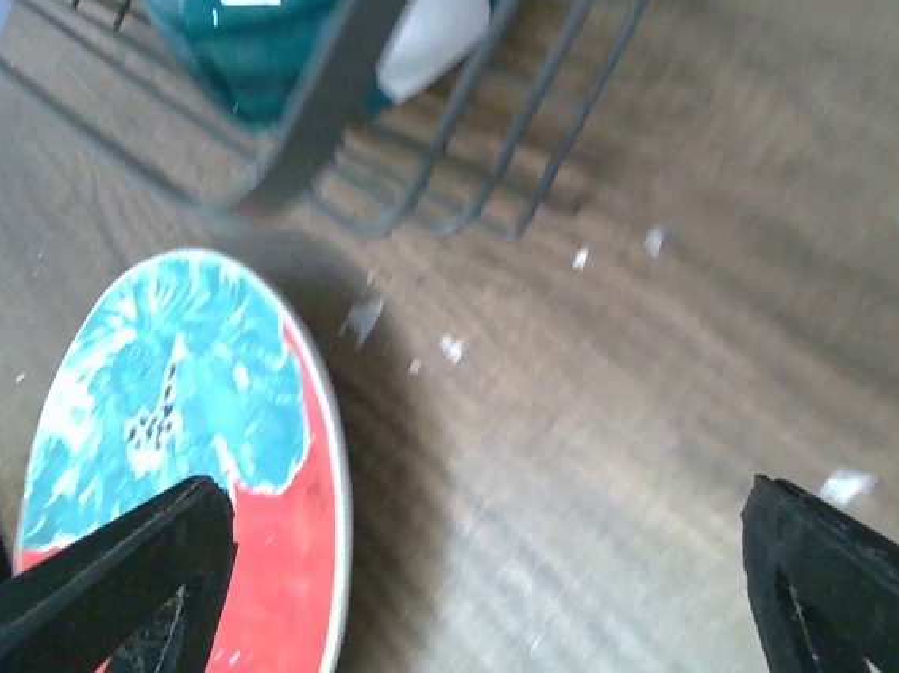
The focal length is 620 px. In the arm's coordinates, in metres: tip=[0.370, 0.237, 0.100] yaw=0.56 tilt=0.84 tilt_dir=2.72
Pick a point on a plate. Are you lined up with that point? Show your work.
Plate: pixel (180, 437)
Going straight down, the gripper lands at: (656, 481)
Error right in the picture: about -0.202 m
Error up in the picture: about 0.011 m
Picture right, in the arm's axes = (cos(yaw), sin(yaw)) = (cos(0.56), sin(0.56)) = (0.847, 0.531)
Picture up, in the arm's axes = (-sin(yaw), cos(yaw)) = (-0.531, 0.847)
Move = error right * picture right + error up * picture up = -0.202 * (0.847, 0.531) + 0.011 * (-0.531, 0.847) = (-0.177, -0.098) m
New position = tip + move = (0.370, 0.237) + (-0.177, -0.098) = (0.193, 0.139) m
Length of the move = sqrt((-0.177)^2 + (-0.098)^2) = 0.202 m
Lined up (within 0.02 m)? 0.202 >= 0.02, so no
